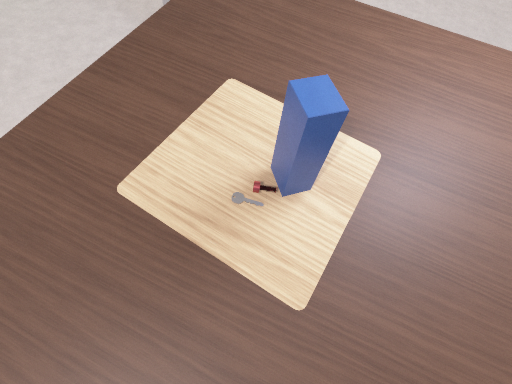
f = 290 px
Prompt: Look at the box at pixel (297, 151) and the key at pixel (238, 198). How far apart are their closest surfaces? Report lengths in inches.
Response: 1.4 in

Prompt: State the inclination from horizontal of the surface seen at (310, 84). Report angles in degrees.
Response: 0°

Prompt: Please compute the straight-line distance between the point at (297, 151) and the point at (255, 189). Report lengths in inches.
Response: 4.6 in

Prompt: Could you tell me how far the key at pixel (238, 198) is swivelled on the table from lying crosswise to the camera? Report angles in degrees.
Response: 16°

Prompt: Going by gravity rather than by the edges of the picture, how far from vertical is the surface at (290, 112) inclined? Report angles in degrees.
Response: 0°

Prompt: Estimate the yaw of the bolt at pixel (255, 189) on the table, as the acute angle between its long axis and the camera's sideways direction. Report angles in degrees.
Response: 8°

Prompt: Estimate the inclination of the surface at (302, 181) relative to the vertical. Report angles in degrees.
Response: 0°

